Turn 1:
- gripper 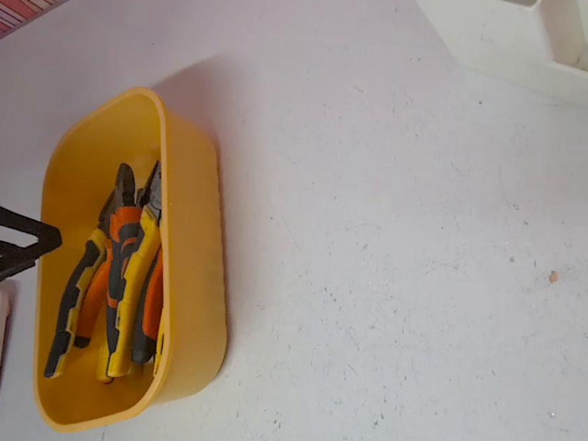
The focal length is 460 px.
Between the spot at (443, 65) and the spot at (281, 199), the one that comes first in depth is the spot at (443, 65).
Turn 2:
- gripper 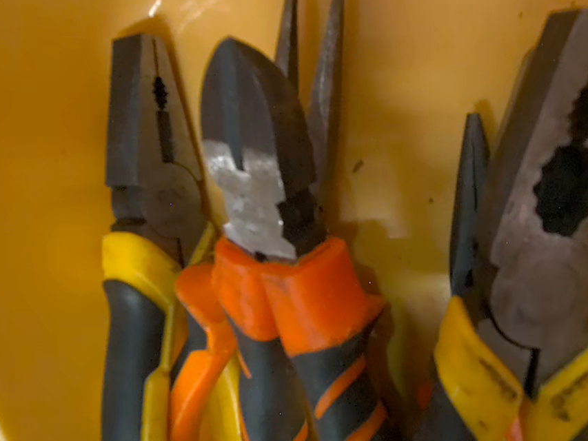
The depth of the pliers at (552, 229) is 7.6 centimetres.
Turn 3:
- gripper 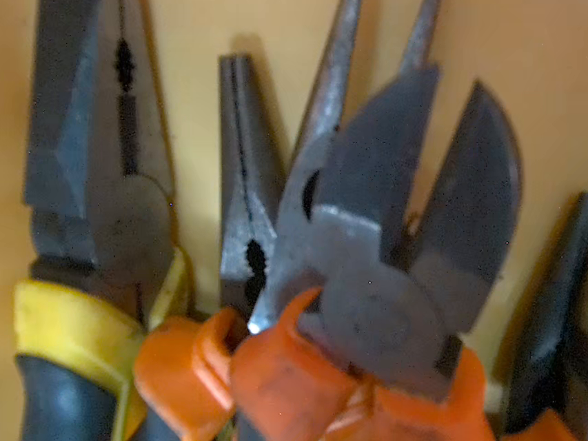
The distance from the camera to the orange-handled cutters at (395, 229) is 6.8 centimetres.
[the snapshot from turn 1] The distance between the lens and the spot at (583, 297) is 22.8 centimetres.
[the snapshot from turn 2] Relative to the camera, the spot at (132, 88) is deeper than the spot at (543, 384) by 6.7 centimetres.
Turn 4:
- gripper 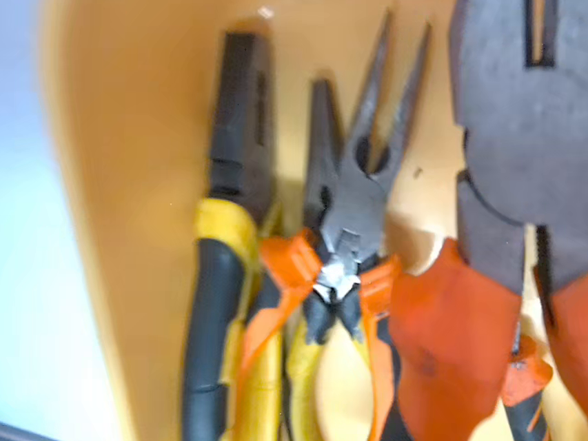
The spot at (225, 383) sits 17.2 centimetres from the camera.
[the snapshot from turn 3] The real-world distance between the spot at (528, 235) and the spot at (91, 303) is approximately 8.5 centimetres.
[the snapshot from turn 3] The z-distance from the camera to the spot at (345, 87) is 8.3 centimetres.
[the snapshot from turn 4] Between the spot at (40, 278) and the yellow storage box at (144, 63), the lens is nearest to the yellow storage box at (144, 63).
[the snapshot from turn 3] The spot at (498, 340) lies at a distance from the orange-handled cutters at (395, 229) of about 4.9 centimetres.
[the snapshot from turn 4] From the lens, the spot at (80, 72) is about 14.1 centimetres away.
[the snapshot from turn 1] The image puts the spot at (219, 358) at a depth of 38.7 centimetres.
